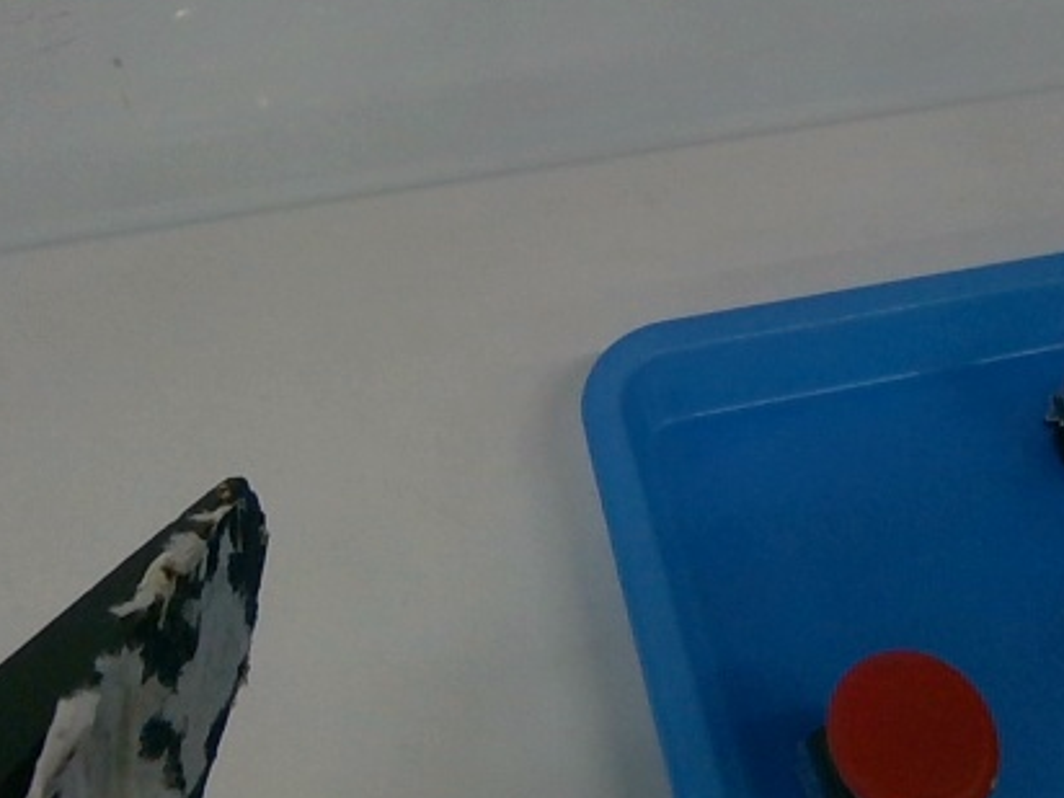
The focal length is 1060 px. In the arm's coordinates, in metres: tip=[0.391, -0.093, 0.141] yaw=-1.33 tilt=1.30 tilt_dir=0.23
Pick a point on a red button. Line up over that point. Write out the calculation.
Red button: pixel (907, 729)
Spot straight below the gripper: below the picture
Error right in the picture ≈ 0.057 m
Error up in the picture ≈ 0.035 m
Picture right, in the arm's axes = (cos(yaw), sin(yaw)) = (cos(-1.33), sin(-1.33)) = (0.238, -0.971)
Picture up, in the arm's axes = (-sin(yaw), cos(yaw)) = (0.971, 0.238)
Move = error right × picture right + error up × picture up = 0.057 × (0.238, -0.971) + 0.035 × (0.971, 0.238) = (0.048, -0.047) m
Target = tip + move = (0.391, -0.093) + (0.048, -0.047) = (0.439, -0.140) m
Distance to move = √(0.048² + (-0.047)²) = 0.067 m
Lined up already (within 0.02 m)? 0.067 ≥ 0.02, so no
